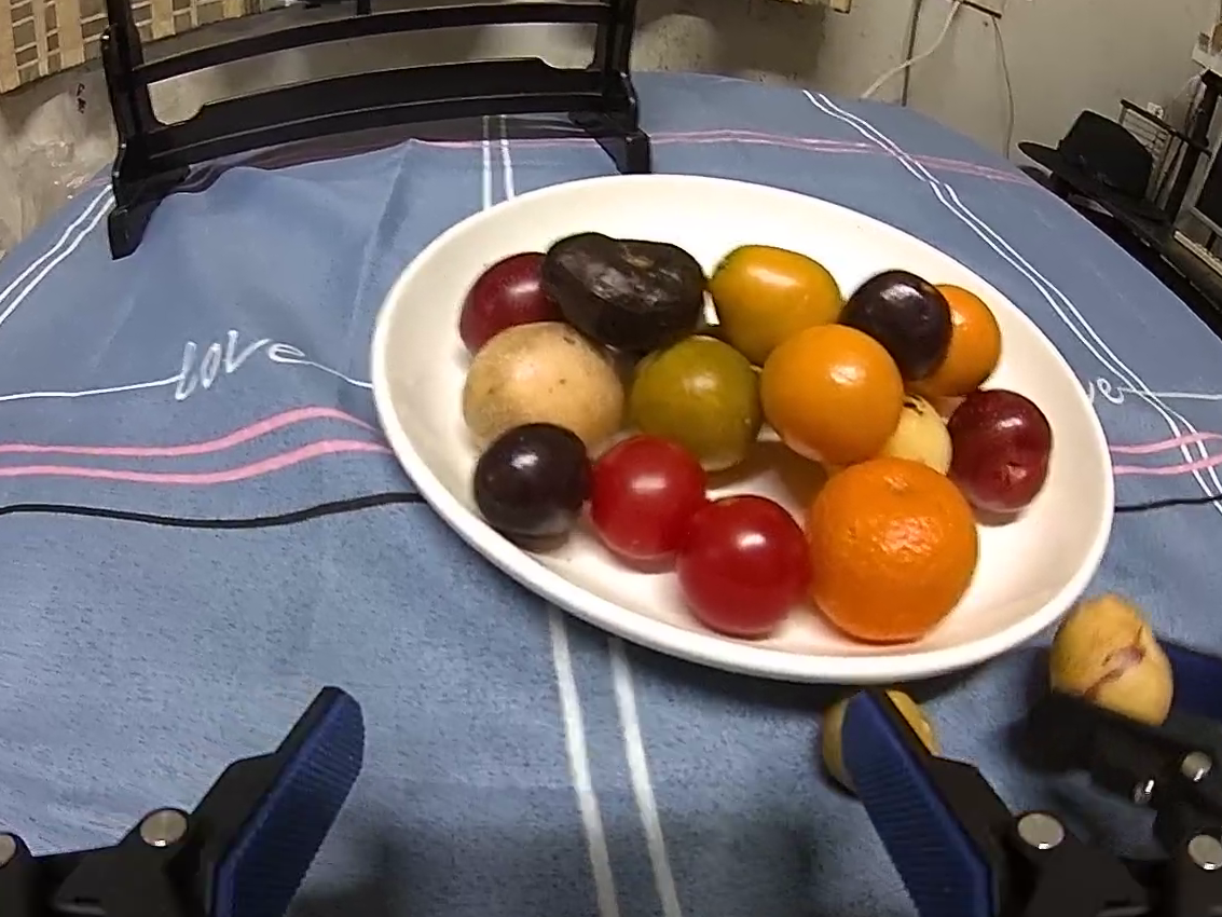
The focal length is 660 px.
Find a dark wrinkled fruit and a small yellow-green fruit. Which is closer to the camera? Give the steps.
Dark wrinkled fruit: pixel (632, 296), depth ~ 16.9 cm
Small yellow-green fruit: pixel (1106, 656), depth ~ 12.0 cm
Depths: 12.0 < 16.9
Answer: small yellow-green fruit
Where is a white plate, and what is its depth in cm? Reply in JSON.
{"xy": [1033, 569], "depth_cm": 16.6}
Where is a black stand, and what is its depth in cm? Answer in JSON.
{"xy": [153, 160], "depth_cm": 33.5}
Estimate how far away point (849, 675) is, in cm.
12.6
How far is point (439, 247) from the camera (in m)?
0.229
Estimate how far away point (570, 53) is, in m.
0.888
